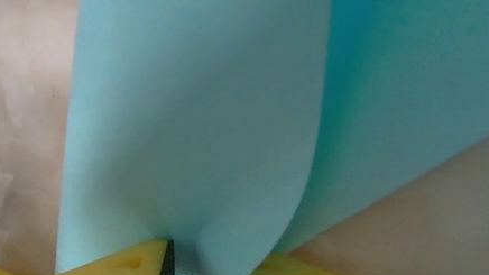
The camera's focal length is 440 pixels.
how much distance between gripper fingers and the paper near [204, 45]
4.7 cm

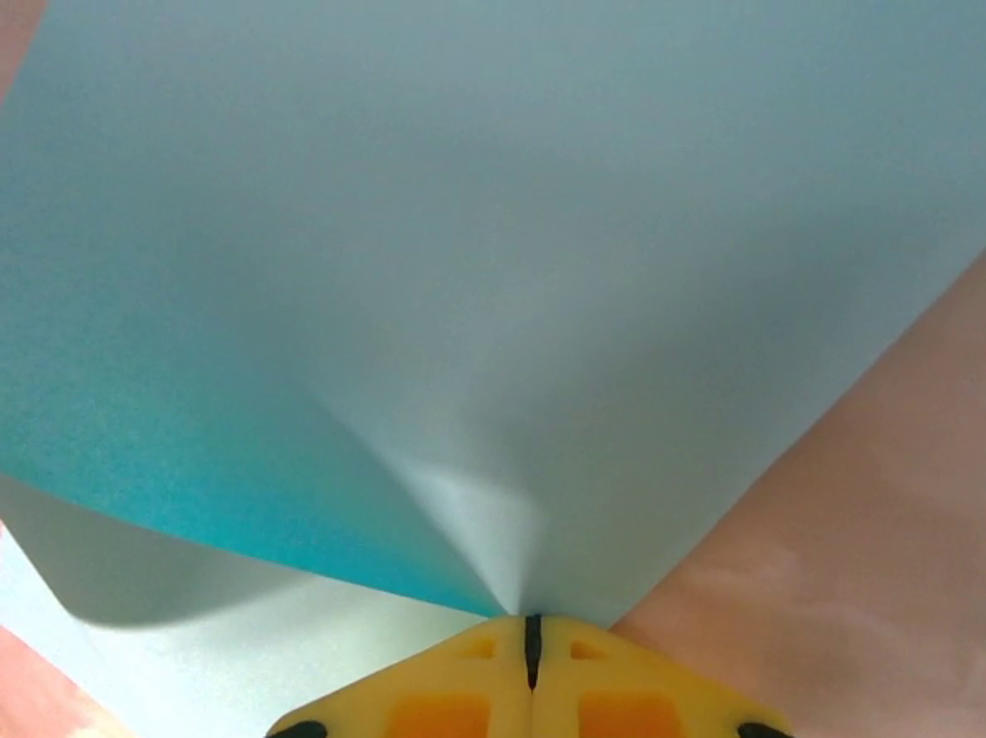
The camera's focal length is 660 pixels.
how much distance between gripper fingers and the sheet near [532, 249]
5.7 cm

